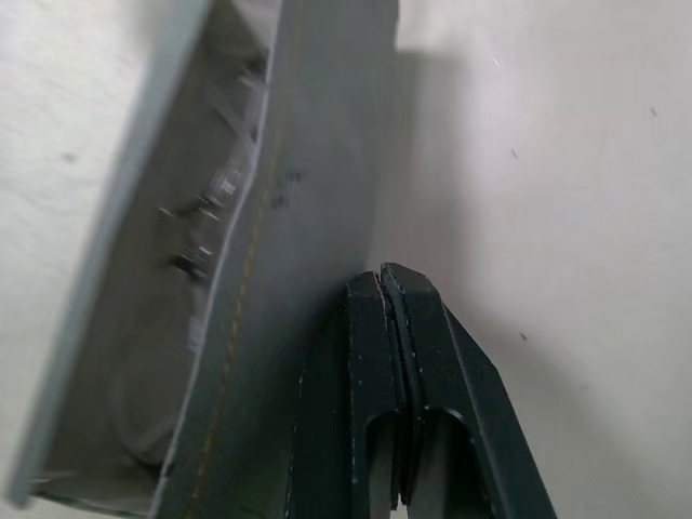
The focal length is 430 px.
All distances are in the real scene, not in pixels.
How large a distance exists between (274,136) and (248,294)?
0.026 meters

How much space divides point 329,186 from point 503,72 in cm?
8.8

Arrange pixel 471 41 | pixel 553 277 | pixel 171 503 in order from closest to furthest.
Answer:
pixel 171 503 < pixel 553 277 < pixel 471 41

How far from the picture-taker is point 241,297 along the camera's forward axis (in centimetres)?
6.5

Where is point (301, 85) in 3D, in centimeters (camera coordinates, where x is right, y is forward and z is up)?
(-0.7, 7.6, 3.0)

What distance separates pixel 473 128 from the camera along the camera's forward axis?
0.133m

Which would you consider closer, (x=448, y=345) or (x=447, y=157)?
(x=448, y=345)

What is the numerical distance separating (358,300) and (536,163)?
8.5 centimetres

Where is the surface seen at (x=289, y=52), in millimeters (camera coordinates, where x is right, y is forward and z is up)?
(-8, 72, 35)

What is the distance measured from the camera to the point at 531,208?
12.2 cm

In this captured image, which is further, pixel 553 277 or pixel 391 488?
pixel 553 277

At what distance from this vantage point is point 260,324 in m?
0.069

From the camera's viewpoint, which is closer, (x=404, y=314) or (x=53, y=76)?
(x=404, y=314)

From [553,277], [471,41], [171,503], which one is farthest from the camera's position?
[471,41]

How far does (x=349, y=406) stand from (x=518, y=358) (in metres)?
0.068

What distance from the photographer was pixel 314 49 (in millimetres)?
78

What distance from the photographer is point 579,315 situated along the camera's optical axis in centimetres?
11.1

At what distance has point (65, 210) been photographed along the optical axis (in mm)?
146

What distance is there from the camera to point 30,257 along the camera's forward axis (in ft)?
0.463

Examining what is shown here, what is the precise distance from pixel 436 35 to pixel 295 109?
9.7cm

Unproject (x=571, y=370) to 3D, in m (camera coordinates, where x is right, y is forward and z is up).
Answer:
(0.058, 0.107, -0.028)

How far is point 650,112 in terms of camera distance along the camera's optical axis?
0.128 metres
